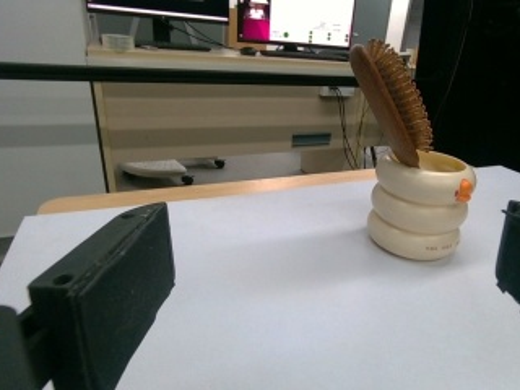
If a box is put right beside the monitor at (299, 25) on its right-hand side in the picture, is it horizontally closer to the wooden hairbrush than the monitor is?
yes

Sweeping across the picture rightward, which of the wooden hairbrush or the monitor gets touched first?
the monitor

